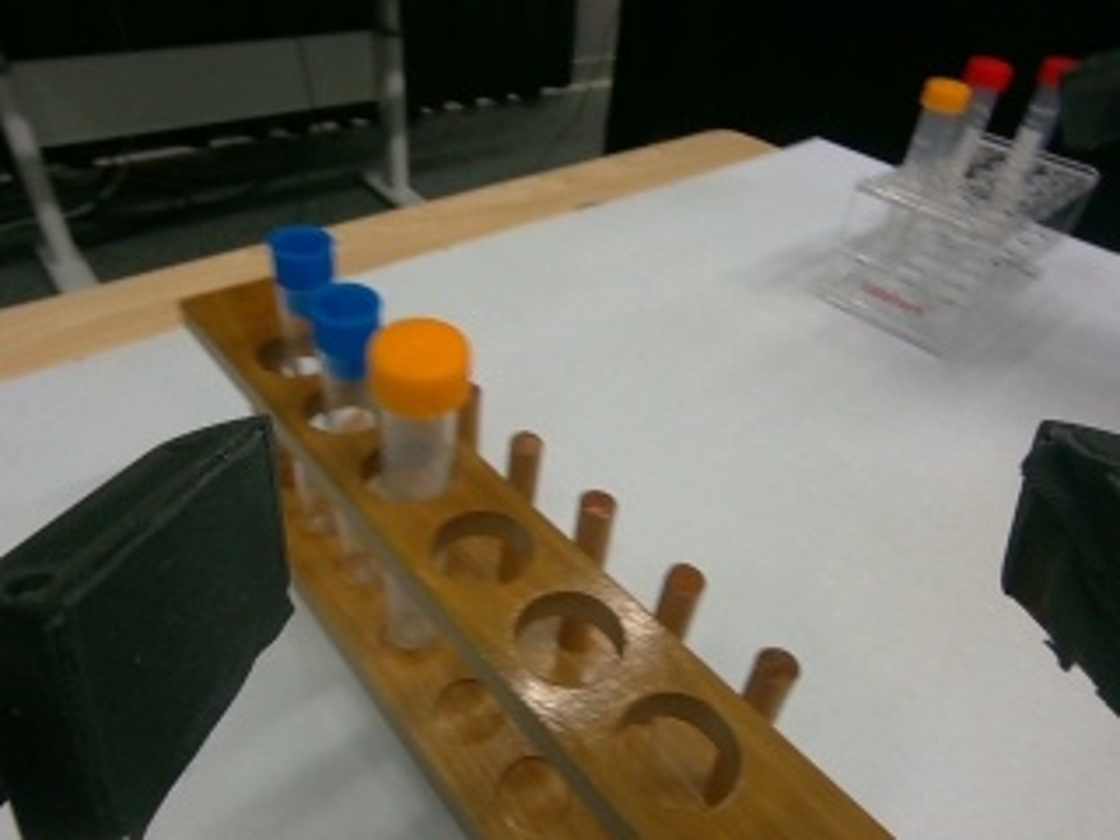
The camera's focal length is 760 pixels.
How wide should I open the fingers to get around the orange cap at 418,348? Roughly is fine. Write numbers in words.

nineteen millimetres

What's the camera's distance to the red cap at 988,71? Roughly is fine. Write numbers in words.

four hundred twelve millimetres

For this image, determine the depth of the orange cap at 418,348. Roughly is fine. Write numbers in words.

one hundred fifty-five millimetres

